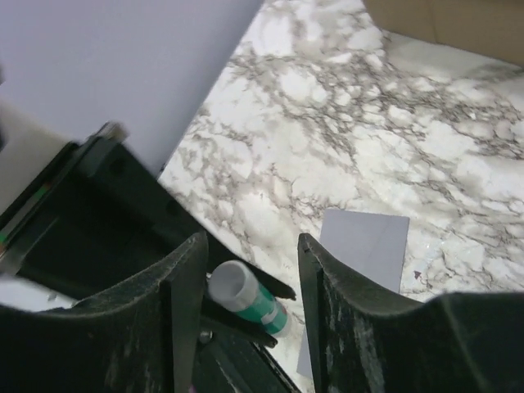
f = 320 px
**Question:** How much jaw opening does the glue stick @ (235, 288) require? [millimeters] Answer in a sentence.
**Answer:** For the glue stick @ (235, 288), the width is 18 mm.

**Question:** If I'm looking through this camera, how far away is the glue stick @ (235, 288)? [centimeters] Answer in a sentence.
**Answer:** The camera sees the glue stick @ (235, 288) at a depth of 14.2 cm.

